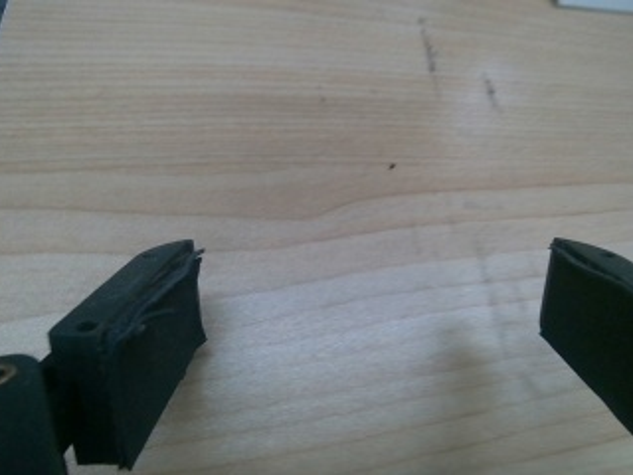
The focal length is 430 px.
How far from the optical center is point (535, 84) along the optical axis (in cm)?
16.4

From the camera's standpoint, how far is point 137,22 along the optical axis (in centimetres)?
15.5

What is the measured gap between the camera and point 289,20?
16.4 centimetres

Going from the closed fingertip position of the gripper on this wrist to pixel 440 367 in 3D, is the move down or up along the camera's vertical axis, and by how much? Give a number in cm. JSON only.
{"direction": "down", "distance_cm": 2.7}

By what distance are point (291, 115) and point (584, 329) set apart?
10.5 cm

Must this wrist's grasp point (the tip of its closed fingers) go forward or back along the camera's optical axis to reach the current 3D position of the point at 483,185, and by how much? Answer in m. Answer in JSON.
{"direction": "forward", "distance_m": 0.027}

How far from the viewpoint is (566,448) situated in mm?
107

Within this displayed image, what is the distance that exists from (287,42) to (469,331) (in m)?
0.12

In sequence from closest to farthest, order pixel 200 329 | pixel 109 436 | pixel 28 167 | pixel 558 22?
pixel 109 436, pixel 200 329, pixel 28 167, pixel 558 22

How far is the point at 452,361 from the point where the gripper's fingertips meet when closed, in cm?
3.5

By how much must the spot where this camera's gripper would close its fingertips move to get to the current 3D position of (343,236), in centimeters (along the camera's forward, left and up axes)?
(1.3, 0.5, 0.8)

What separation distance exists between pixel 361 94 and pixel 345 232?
0.06 metres

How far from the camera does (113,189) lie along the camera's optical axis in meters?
0.13

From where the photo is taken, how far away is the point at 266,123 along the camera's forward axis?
5.57 inches

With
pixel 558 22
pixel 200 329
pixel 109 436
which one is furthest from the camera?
pixel 558 22

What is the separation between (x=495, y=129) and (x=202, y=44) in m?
0.11

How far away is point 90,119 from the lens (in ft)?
0.44

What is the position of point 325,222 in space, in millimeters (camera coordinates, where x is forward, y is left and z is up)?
(128, -3, 4)

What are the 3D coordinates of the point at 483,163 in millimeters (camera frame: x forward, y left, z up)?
(144, -57, 25)

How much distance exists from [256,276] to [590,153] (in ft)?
0.41

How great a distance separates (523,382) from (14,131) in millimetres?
164

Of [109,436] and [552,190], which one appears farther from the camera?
[552,190]

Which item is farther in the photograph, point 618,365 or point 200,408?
point 200,408

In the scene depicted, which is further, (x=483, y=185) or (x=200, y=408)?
(x=483, y=185)

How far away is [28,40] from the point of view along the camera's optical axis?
0.15 metres

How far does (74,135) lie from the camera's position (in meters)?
0.13

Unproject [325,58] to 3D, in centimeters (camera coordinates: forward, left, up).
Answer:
(15.8, -0.3, 6.6)
